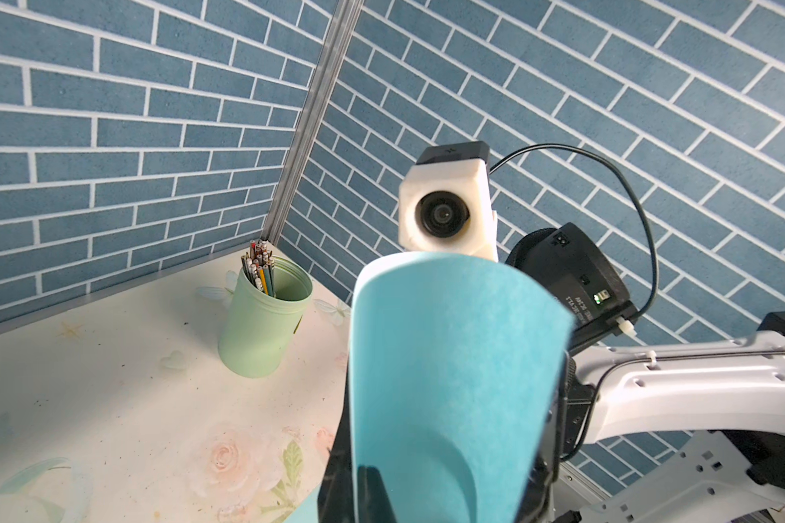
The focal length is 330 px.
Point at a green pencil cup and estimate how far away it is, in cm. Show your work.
Location: (264, 320)
Endpoints: (229, 307), (297, 326)
Apparent size = √((297 − 229)² + (326 − 307)²) = 71 px
Physical size ≈ 10.0 cm
Distance from the camera = focal length × physical size / apparent size = 330 × 10.0 / 71 = 46.5 cm
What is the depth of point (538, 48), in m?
0.522
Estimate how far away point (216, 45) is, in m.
0.467
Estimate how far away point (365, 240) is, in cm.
76.6
